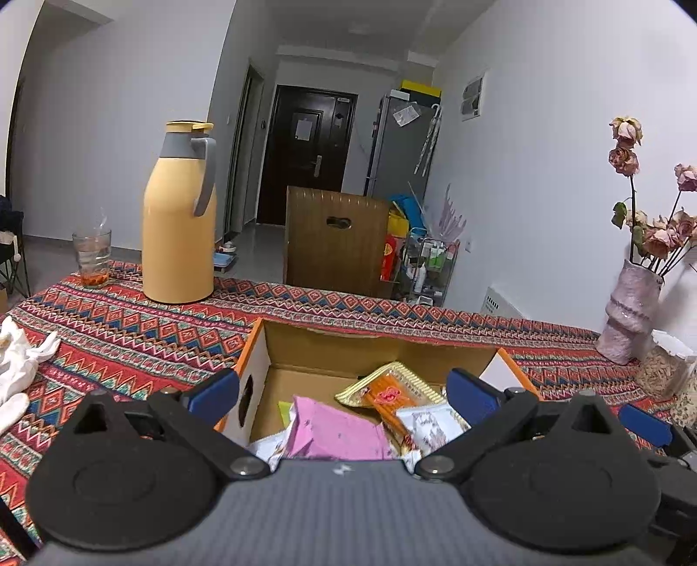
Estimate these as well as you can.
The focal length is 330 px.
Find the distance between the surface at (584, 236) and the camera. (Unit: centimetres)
Looking through the camera, the surface at (584, 236) is about 90.4cm away.
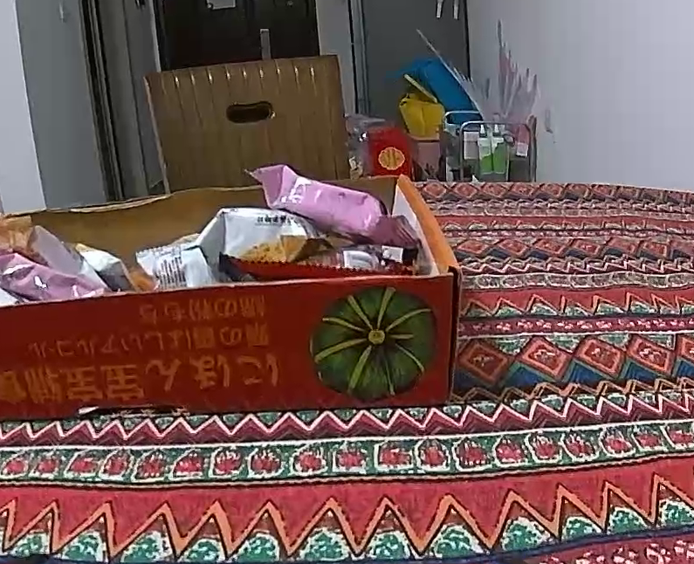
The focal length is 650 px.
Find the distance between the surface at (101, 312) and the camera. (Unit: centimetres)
Looking through the camera, the surface at (101, 312) is about 28.8cm away.
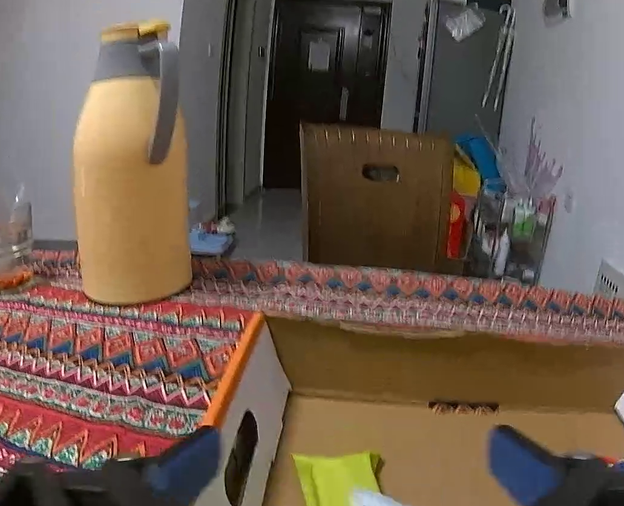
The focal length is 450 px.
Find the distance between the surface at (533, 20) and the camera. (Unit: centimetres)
Looking through the camera, the surface at (533, 20) is about 214.2cm away.
